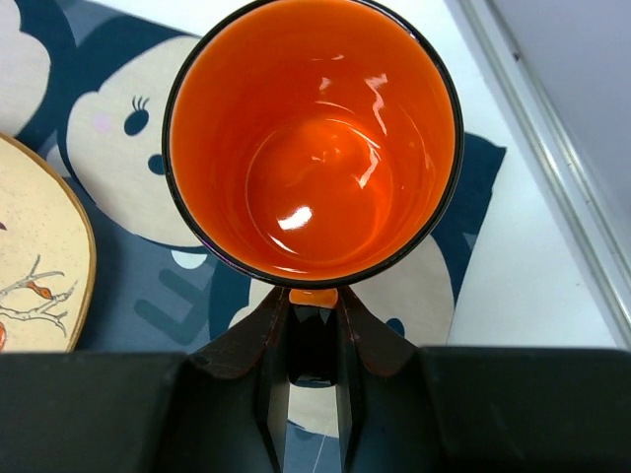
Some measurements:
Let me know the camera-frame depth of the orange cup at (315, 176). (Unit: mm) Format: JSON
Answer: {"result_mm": 157}
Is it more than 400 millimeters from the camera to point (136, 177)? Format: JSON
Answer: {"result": false}
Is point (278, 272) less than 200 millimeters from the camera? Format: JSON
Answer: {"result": true}
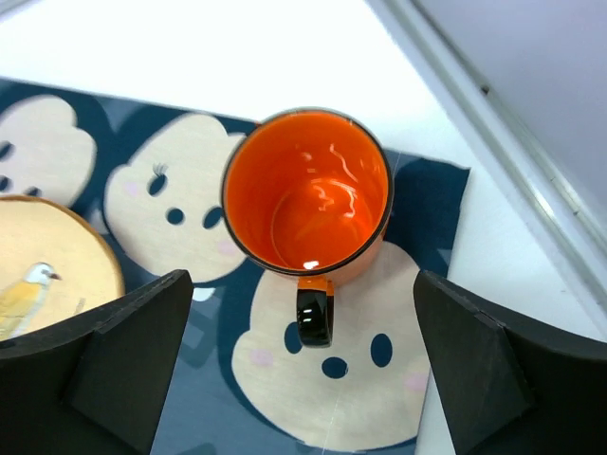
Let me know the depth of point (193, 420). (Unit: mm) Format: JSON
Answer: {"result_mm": 240}
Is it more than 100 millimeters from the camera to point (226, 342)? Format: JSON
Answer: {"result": true}
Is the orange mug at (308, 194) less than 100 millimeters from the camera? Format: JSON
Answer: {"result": false}
